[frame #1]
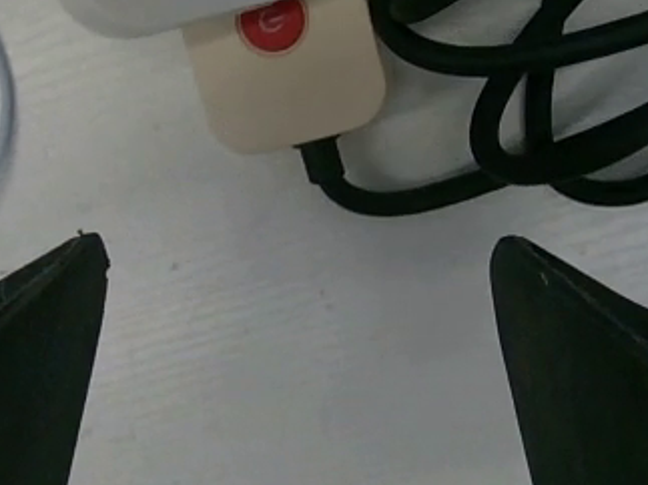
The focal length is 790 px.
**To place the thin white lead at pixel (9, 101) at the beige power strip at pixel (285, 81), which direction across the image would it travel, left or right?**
right

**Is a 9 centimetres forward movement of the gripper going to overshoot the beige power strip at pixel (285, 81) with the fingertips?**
Yes

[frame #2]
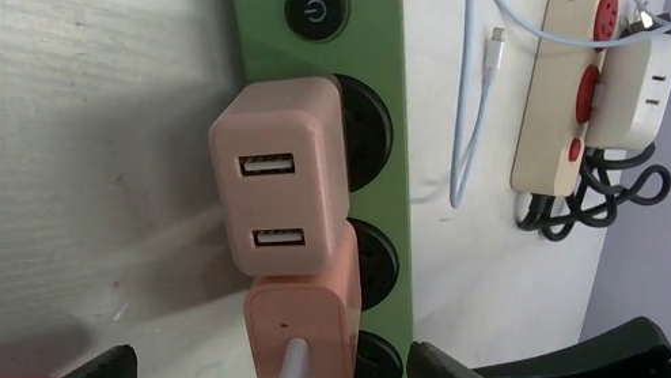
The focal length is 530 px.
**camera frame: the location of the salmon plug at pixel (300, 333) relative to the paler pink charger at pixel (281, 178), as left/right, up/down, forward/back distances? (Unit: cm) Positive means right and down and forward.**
[0, 4, 2]

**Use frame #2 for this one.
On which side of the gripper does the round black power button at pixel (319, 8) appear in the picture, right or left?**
right

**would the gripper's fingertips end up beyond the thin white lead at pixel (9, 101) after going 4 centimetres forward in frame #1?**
No

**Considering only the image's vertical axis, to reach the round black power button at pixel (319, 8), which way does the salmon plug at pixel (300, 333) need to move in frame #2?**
up

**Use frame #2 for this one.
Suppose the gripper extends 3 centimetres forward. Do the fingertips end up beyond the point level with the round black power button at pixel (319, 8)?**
No

